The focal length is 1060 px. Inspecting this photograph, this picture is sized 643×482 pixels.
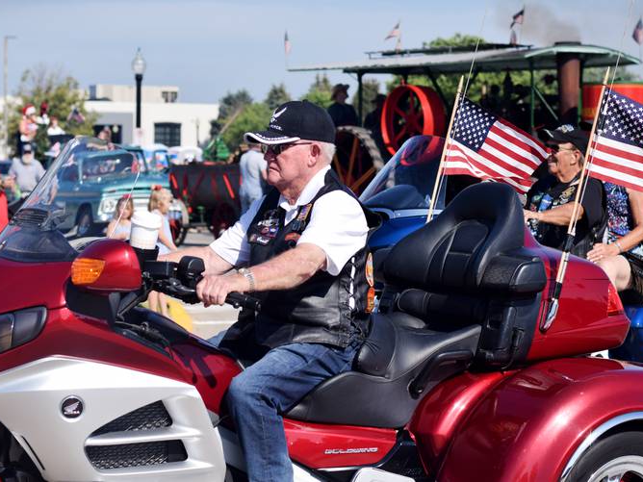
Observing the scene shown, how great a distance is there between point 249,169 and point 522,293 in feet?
32.6

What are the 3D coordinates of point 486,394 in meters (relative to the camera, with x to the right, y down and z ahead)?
(0.62, 0.58, 4.00)

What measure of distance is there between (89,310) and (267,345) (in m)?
0.75

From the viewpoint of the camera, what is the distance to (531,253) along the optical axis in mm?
4219

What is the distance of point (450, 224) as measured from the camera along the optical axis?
14.7 feet

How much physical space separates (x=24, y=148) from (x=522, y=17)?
6.88m

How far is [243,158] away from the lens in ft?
45.6

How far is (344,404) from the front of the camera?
379 cm

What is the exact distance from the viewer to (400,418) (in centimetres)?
395

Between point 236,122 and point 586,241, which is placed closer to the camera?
point 586,241

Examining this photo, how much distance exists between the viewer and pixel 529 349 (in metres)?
4.13

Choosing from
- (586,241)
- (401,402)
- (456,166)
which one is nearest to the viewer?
(401,402)

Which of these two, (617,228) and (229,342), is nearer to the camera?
(229,342)

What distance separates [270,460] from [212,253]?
1.07 m

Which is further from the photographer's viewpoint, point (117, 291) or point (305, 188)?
point (305, 188)

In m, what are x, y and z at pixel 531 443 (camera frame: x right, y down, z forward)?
(0.74, 0.71, 3.74)

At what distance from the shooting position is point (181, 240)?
18.8 m

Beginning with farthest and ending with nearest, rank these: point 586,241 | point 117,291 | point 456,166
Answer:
point 456,166 → point 586,241 → point 117,291

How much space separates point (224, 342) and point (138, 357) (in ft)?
2.55

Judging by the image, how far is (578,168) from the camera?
261 inches

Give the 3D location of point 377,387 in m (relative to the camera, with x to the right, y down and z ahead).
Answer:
(0.20, 0.53, 3.85)

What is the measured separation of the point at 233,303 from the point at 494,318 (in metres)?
1.14

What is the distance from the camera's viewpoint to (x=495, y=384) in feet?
13.4
